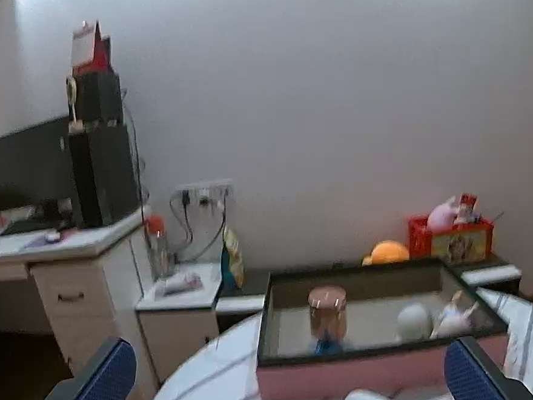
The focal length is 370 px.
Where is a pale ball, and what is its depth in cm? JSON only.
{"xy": [413, 319], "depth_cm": 38.2}
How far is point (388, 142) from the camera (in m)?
1.492
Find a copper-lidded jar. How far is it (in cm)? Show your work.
Location: (328, 317)
Endpoints: (309, 318), (346, 318)
Size in pixels = 346 - 309 = 37 px
Actual size ≈ 4.4 cm
Depth = focal length · actual size / size in pixels = 370 · 4.4 / 37 = 44.0 cm
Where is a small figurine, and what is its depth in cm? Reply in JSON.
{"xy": [454, 323], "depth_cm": 40.4}
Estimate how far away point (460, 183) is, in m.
1.534
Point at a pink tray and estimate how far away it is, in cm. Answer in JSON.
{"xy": [380, 366], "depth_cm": 35.7}
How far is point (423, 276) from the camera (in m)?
0.567
